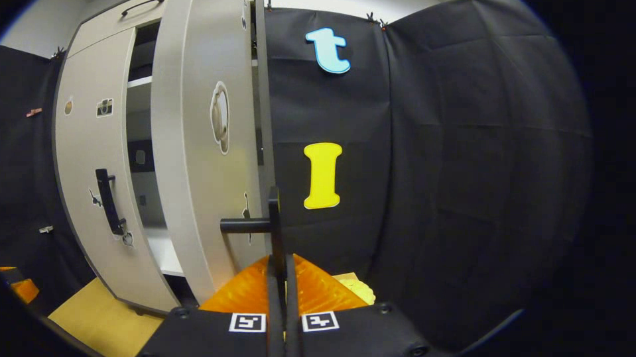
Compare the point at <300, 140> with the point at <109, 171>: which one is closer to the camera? The point at <109, 171>.
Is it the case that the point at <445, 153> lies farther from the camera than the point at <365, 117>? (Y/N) N.
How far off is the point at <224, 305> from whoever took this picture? 7.6 centimeters.
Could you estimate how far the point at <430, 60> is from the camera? 60.6 centimeters.
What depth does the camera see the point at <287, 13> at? 57.2 centimeters.
